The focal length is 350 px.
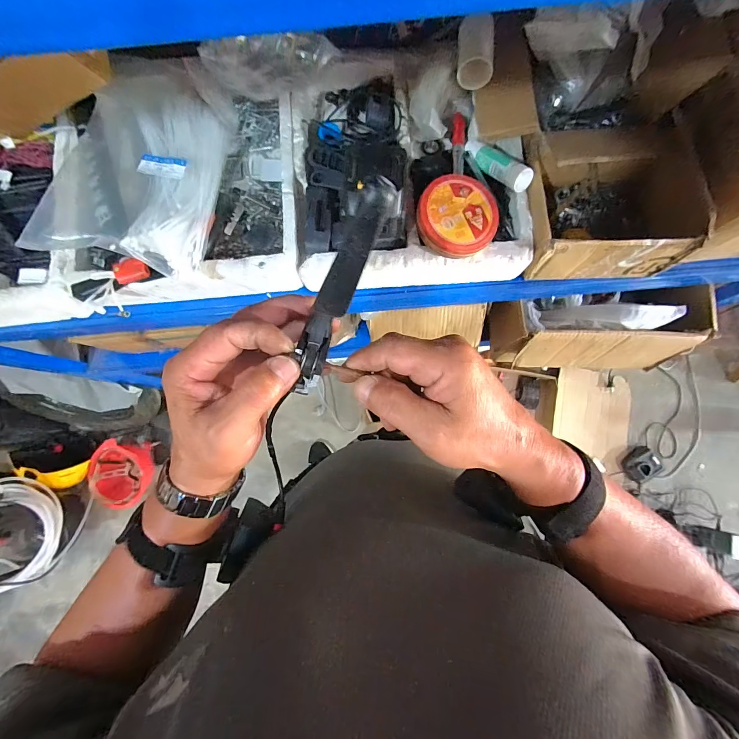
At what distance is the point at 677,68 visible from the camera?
0.42 m

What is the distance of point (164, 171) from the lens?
1.530 ft

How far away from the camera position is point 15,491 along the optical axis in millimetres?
1038

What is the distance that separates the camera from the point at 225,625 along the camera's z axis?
194 mm

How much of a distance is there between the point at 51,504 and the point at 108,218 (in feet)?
3.62

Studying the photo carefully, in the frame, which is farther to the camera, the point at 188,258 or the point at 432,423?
the point at 188,258

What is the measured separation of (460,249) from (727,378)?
151.4 cm

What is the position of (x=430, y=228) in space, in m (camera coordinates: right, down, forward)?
(0.074, -0.172, 0.430)

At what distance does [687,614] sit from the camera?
9.34 inches

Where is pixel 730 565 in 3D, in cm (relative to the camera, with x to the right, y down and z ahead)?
(116.6, 63.3, 114.3)

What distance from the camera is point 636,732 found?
143 millimetres

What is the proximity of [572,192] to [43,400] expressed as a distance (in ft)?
5.06

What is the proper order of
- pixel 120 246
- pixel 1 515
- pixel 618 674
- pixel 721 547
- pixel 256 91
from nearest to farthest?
pixel 618 674 < pixel 120 246 < pixel 256 91 < pixel 1 515 < pixel 721 547

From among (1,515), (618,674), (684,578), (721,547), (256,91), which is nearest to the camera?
(618,674)

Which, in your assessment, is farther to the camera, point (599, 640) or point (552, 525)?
point (552, 525)

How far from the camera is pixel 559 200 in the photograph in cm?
52.1

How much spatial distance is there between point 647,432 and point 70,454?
2.09 metres

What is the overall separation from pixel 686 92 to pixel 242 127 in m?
0.59

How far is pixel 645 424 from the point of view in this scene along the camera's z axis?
1297 mm

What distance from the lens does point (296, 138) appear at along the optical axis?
1.629 feet

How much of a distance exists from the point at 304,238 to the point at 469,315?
33.2cm

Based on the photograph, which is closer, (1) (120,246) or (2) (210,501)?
(2) (210,501)

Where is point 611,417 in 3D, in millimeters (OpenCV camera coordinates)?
(896, 176, 1309)
